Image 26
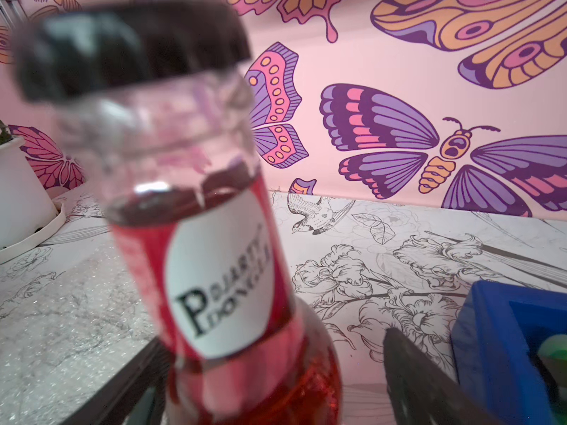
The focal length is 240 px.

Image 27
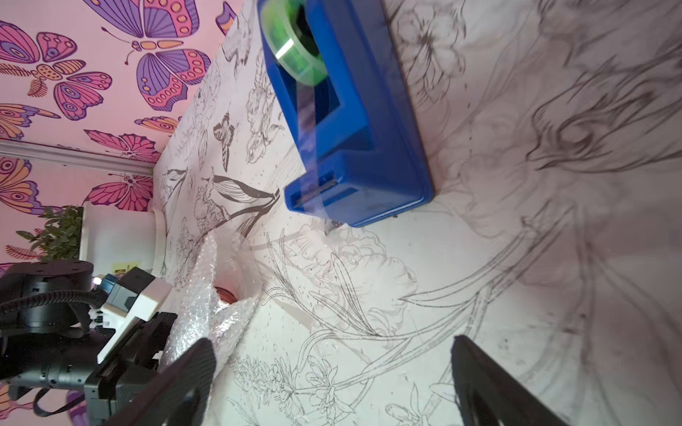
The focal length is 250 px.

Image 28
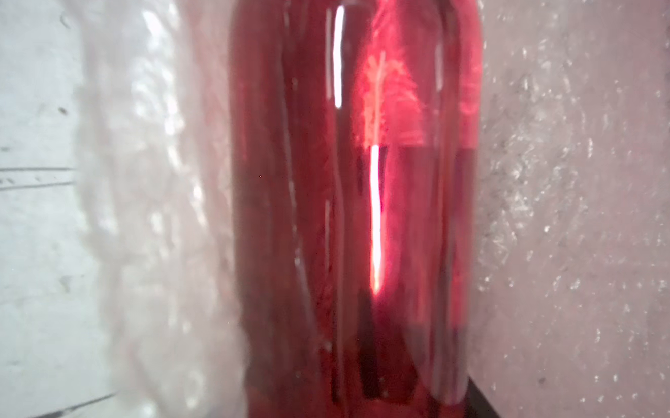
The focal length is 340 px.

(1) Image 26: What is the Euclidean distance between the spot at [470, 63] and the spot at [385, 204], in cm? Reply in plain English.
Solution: The distance of the spot at [470, 63] from the spot at [385, 204] is about 17.9 centimetres.
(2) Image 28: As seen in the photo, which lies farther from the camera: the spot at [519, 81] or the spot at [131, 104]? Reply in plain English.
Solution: Between the spot at [519, 81] and the spot at [131, 104], the greater distance from the camera belongs to the spot at [519, 81].
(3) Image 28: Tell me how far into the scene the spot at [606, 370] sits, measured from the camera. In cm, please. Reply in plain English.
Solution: As far as I can tell, the spot at [606, 370] is 14.7 centimetres from the camera.
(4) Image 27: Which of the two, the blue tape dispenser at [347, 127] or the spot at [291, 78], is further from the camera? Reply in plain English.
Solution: Measured from the camera, the farther of the blue tape dispenser at [347, 127] and the spot at [291, 78] is the spot at [291, 78].
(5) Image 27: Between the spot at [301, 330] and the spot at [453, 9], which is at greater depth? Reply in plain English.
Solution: Between the spot at [301, 330] and the spot at [453, 9], the object deeper in the scene is the spot at [301, 330].
